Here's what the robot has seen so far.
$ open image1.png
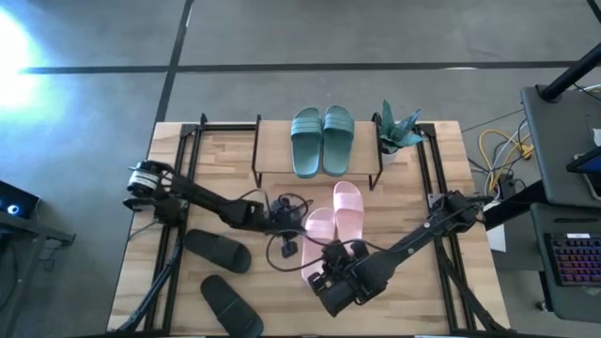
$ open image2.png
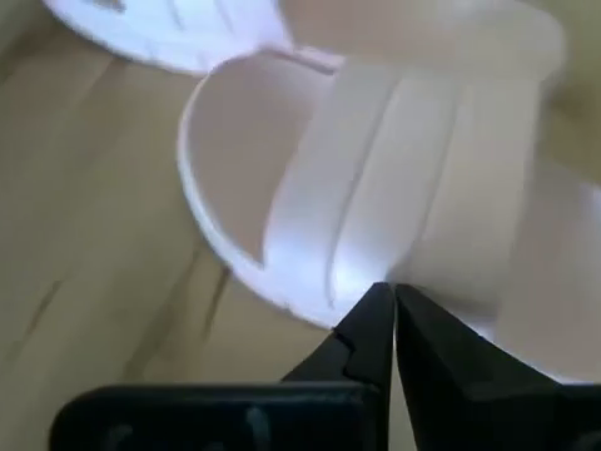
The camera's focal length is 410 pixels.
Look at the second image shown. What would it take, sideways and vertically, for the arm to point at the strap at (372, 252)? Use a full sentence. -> The alignment correction needed for the strap at (372, 252) in the gripper's frame is 6 mm left and 10 mm up.
